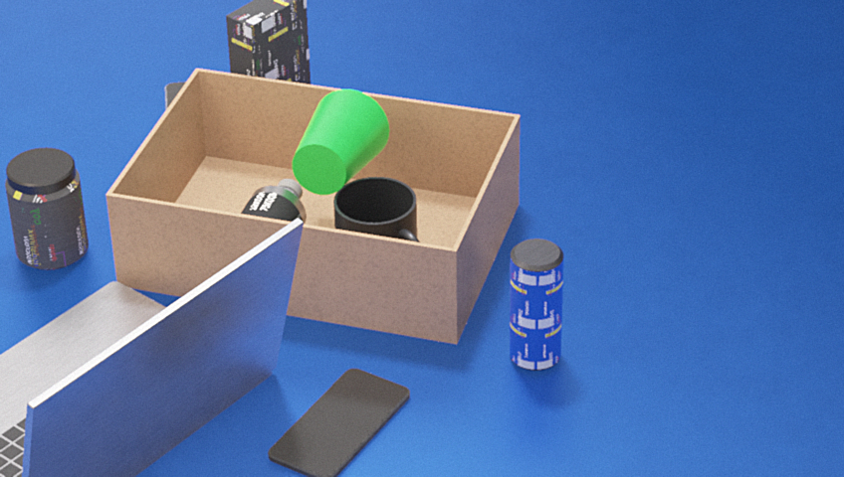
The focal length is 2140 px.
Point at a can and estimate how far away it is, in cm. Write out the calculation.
Location: (535, 304)
Edge pixels: (534, 370), (537, 239)
Size in pixels = sqrt((537 - 534)^2 + (370 - 239)^2) = 131 px
Real size ≈ 13.9 cm
Distance = focal length * real size / size in pixels = 2140 * 13.9 / 131 = 227.1 cm
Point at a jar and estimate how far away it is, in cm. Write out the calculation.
Location: (46, 209)
Edge pixels: (37, 149), (55, 268)
Size in pixels = sqrt((55 - 37)^2 + (268 - 149)^2) = 120 px
Real size ≈ 13.1 cm
Distance = focal length * real size / size in pixels = 2140 * 13.1 / 120 = 233.6 cm
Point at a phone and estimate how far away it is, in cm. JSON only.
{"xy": [338, 424], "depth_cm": 210.7}
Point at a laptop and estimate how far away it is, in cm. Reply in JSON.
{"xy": [142, 369], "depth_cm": 194.1}
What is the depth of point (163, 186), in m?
2.383
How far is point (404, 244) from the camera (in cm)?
216.1
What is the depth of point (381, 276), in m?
2.194
